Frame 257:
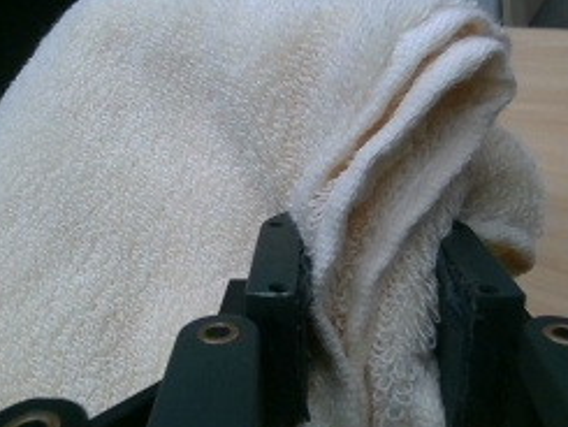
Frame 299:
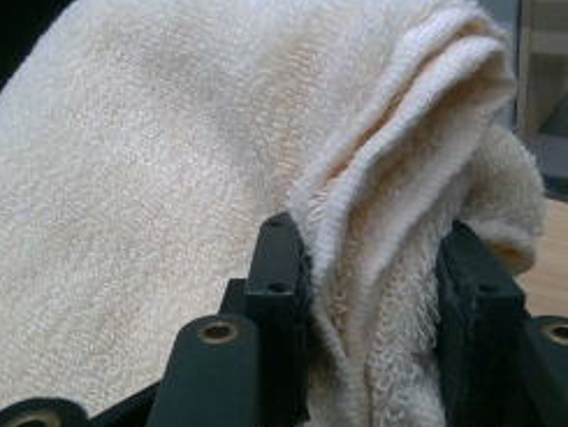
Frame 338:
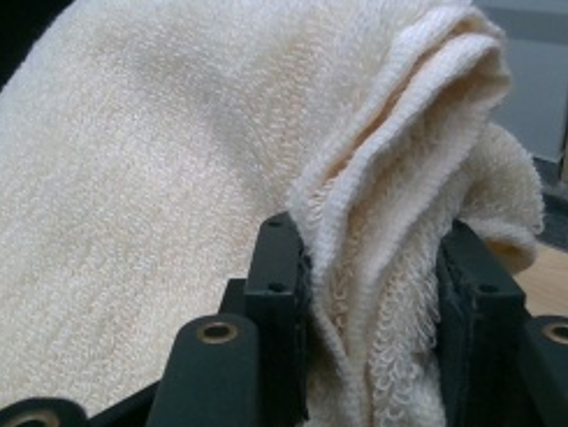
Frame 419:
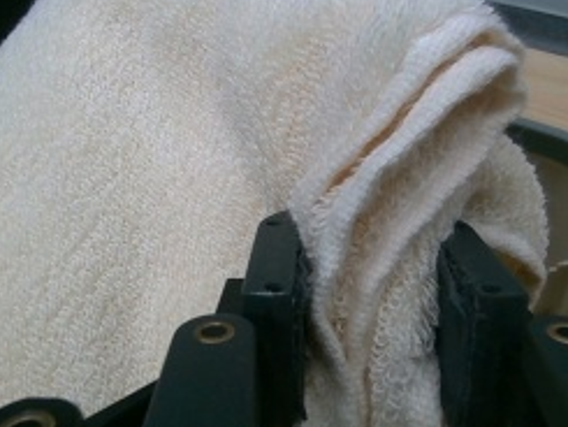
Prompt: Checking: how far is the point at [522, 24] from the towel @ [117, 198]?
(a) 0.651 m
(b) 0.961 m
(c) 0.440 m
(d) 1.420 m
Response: (d) 1.420 m

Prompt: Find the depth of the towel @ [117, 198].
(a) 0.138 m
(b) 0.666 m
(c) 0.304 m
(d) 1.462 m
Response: (a) 0.138 m

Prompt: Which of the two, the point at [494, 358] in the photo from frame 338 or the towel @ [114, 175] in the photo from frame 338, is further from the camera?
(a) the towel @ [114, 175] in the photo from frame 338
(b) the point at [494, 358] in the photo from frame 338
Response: (a) the towel @ [114, 175] in the photo from frame 338

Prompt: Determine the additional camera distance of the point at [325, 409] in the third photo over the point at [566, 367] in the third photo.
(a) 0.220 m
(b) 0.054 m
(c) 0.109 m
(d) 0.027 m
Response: (d) 0.027 m

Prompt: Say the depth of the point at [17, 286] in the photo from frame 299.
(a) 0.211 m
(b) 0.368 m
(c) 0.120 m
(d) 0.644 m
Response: (c) 0.120 m

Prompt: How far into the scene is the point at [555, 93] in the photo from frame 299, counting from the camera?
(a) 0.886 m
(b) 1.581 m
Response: (b) 1.581 m

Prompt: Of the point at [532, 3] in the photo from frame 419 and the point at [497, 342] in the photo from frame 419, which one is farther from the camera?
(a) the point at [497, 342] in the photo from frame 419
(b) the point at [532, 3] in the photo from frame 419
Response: (b) the point at [532, 3] in the photo from frame 419

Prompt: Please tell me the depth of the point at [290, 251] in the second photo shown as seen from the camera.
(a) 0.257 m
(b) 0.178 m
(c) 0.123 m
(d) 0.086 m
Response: (d) 0.086 m

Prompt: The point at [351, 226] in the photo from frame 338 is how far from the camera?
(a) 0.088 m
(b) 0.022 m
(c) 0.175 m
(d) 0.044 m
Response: (a) 0.088 m

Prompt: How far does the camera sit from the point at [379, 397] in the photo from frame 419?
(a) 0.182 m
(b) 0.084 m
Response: (b) 0.084 m

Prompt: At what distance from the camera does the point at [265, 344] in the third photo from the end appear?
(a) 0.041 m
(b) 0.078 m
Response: (b) 0.078 m

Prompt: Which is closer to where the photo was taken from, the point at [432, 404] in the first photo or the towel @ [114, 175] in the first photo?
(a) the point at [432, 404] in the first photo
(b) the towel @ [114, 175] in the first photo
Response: (a) the point at [432, 404] in the first photo

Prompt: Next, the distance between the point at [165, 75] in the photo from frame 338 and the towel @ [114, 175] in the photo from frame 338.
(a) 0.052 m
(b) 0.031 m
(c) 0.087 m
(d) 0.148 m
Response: (b) 0.031 m

